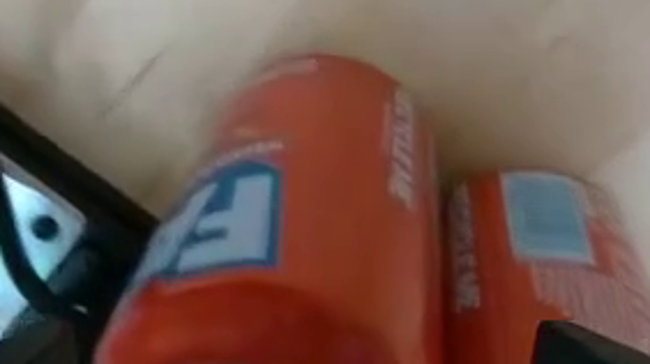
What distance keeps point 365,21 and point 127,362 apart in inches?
4.85

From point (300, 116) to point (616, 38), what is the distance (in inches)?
3.51

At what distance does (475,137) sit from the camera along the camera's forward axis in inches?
9.06

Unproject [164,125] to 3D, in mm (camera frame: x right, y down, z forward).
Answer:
(-52, -18, 236)

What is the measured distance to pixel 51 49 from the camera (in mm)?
225

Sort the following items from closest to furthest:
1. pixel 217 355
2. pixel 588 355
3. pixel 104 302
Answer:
1. pixel 588 355
2. pixel 217 355
3. pixel 104 302

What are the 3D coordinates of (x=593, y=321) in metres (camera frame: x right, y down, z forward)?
(0.061, 0.033, 0.182)

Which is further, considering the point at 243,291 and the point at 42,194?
the point at 42,194

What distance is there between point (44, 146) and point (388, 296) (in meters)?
0.143

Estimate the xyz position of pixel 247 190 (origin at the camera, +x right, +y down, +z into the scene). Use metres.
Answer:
(-0.017, 0.002, 0.161)

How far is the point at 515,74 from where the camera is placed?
0.220 metres

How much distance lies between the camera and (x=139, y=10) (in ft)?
0.713

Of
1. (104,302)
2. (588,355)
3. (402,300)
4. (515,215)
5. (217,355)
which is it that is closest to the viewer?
(588,355)

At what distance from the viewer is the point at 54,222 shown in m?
0.230

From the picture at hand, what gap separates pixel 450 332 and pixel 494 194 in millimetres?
50

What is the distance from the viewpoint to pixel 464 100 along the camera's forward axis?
22.5 cm

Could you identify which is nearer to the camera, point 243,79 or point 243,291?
point 243,291

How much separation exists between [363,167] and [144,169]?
0.099 m

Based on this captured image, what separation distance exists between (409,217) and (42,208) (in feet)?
0.395

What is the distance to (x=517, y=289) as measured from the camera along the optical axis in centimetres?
19.0

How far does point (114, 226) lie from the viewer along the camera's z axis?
0.234 metres

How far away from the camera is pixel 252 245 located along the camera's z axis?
5.69 inches

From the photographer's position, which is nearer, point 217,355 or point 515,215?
point 217,355
